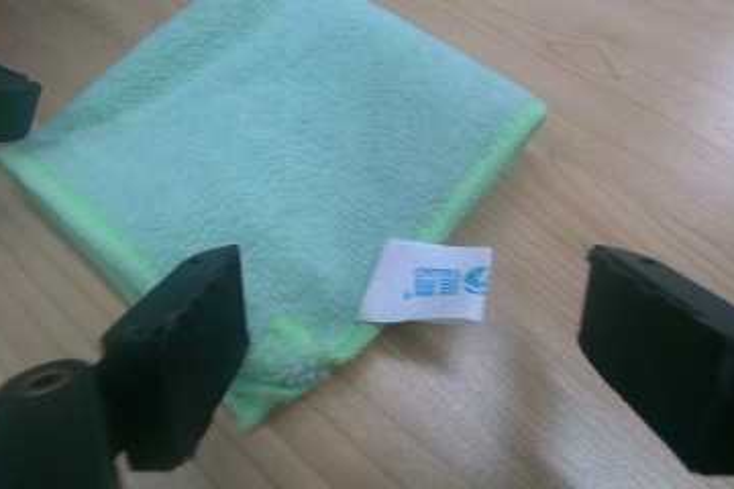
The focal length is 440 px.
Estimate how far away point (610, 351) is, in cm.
8.5
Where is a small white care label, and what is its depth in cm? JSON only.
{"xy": [431, 278], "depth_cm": 11.1}
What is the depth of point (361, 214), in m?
0.122
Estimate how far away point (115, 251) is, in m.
0.104
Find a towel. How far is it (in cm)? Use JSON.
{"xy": [292, 131], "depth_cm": 13.3}
